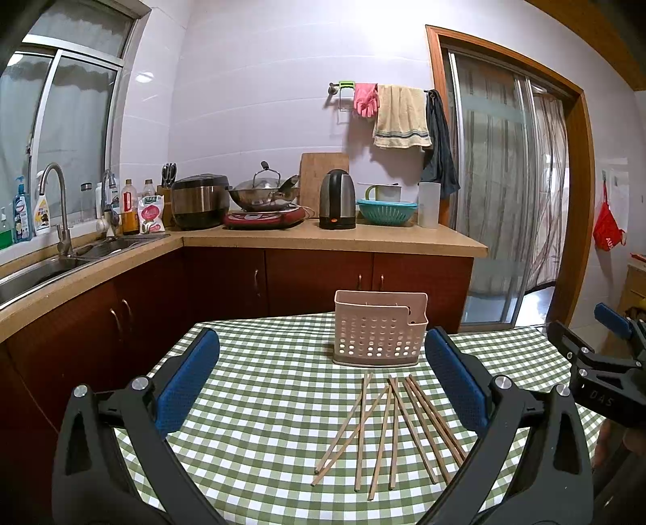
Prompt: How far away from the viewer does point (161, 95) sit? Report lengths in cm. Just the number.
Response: 111.6

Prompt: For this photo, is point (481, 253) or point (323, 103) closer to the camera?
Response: point (481, 253)

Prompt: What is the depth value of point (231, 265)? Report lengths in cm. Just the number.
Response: 87.5

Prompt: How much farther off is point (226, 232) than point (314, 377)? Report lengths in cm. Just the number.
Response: 45.9

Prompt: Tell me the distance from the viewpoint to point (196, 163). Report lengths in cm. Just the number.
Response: 134.2

